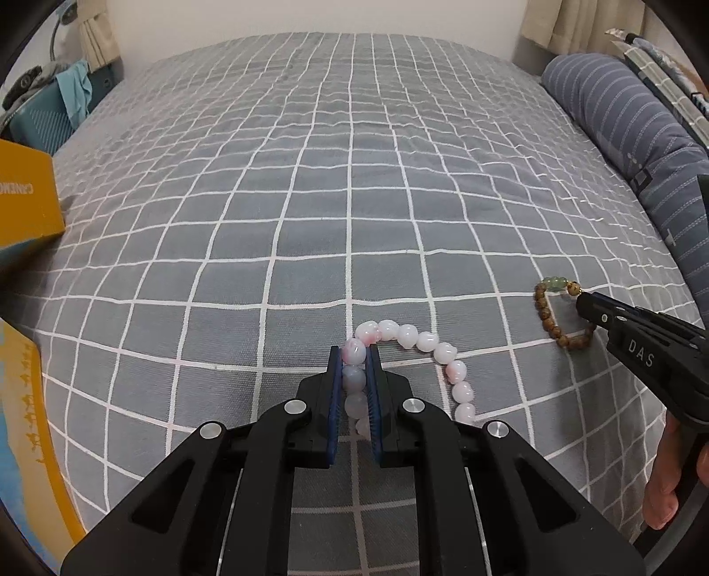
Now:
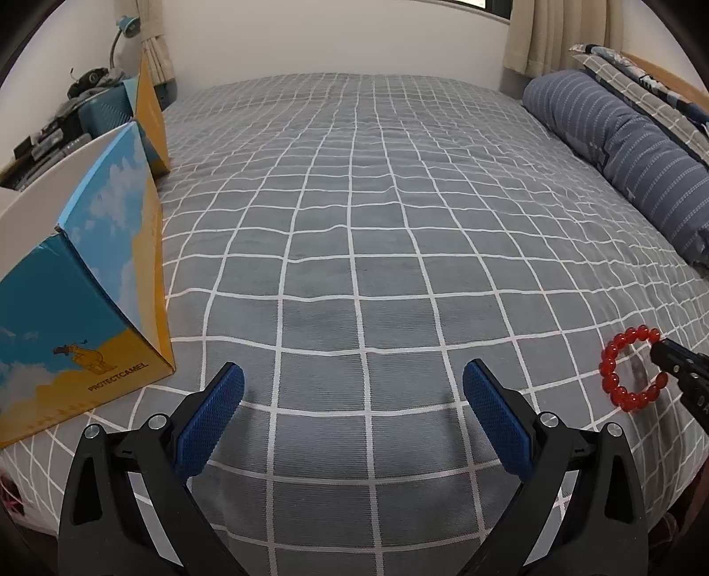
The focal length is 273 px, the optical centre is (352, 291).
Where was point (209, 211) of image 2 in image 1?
[75, 388]
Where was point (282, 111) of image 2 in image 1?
[222, 93]
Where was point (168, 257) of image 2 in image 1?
[62, 463]
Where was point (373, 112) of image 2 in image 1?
[345, 91]
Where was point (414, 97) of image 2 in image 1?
[407, 64]
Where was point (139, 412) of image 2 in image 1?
out of view
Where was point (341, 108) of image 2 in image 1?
[302, 84]
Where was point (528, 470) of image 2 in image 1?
on the gripper
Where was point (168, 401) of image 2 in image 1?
out of view
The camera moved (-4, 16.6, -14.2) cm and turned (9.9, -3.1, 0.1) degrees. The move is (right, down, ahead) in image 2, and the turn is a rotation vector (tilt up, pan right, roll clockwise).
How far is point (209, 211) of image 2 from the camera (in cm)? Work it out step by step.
Match in image 1: (75, 388)
Lens distortion: too large to triangulate
Depth ≈ 24.2 cm
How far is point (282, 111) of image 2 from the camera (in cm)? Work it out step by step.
Match in image 1: (222, 93)
Lens distortion: too large to triangulate
Depth ≈ 58.5 cm
